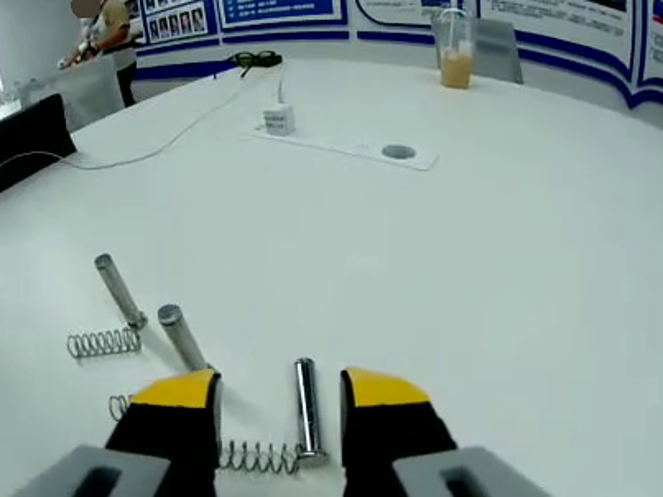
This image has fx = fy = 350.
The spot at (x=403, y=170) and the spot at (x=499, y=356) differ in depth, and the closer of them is the spot at (x=499, y=356).
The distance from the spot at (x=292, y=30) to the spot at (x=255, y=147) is 221.8 centimeters.
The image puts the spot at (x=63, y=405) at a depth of 14.7 centimeters.
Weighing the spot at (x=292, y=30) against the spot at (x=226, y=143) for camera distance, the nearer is the spot at (x=226, y=143).
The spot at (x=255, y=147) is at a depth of 42.8 centimeters.
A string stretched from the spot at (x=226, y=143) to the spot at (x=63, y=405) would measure 38.7 centimeters.
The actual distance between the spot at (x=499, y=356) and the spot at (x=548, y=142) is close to 40.0 centimeters.
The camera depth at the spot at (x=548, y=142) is 43.0 centimeters.
